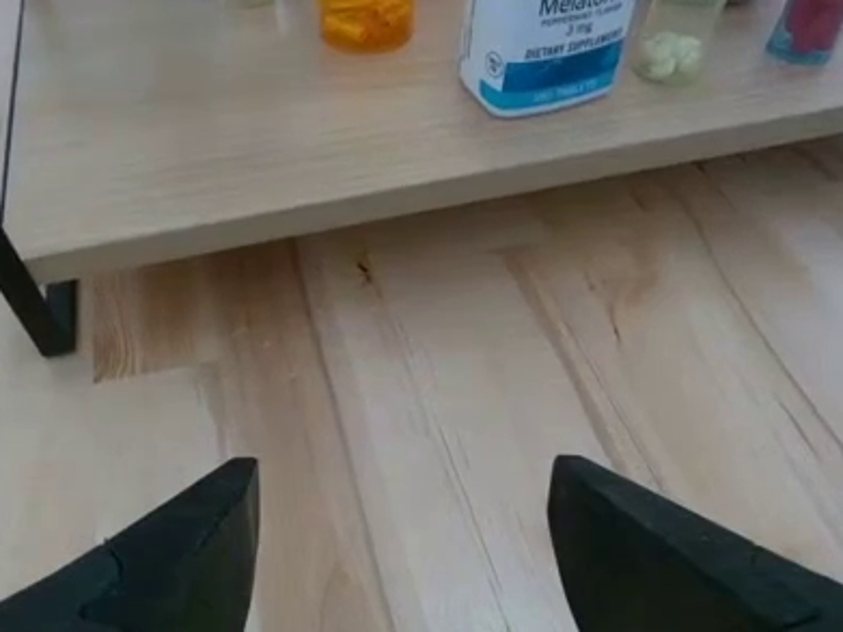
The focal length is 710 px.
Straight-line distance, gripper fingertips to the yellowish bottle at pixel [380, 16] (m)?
0.223 metres
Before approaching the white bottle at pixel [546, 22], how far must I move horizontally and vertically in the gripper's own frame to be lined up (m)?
right: 0.049 metres and up: 0.079 metres
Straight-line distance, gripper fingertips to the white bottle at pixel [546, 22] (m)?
0.173 metres
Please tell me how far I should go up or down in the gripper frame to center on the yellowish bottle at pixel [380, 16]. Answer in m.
up: 0.087 metres
